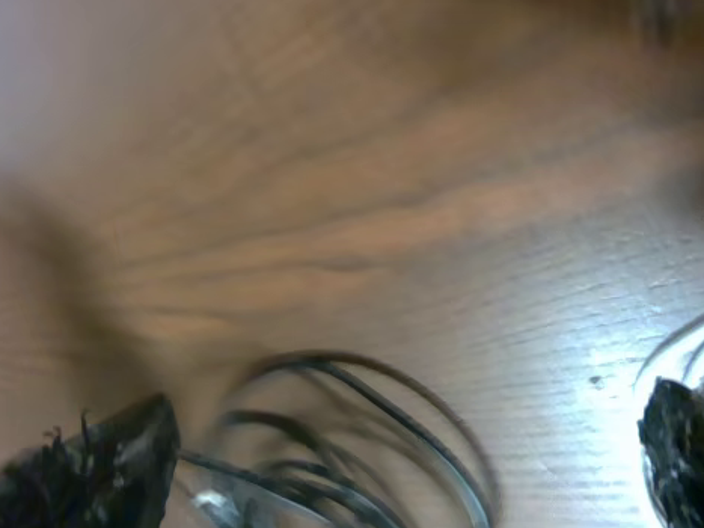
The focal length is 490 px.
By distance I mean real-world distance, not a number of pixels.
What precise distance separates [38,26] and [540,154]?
272mm

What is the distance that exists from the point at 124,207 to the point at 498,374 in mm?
214

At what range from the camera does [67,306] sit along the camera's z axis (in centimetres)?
35.4

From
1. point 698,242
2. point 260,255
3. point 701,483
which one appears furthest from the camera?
point 260,255

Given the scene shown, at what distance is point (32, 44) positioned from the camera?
279 mm

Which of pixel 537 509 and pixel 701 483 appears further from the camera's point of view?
pixel 537 509

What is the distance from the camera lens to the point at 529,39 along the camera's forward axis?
0.421 feet

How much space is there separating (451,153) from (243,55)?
0.094m

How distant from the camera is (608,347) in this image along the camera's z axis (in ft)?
0.458

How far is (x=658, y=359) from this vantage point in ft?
0.433

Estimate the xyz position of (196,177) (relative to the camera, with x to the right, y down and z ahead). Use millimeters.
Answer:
(-70, -40, 229)

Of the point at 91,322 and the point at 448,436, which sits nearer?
the point at 448,436

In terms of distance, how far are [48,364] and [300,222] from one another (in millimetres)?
316

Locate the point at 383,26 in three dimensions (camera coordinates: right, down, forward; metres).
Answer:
(0.010, -0.075, 0.153)

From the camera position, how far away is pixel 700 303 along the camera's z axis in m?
0.122

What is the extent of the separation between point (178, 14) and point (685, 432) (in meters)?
0.223

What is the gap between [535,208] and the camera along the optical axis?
0.141m

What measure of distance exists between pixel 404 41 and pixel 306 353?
135 mm

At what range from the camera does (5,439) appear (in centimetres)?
54.5

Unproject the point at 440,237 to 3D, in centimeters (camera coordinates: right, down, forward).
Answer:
(3.0, -0.9, 16.3)

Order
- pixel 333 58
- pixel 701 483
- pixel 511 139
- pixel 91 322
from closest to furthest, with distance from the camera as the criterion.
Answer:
1. pixel 701 483
2. pixel 511 139
3. pixel 333 58
4. pixel 91 322

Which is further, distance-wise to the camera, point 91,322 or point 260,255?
point 91,322

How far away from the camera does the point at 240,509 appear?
0.299m
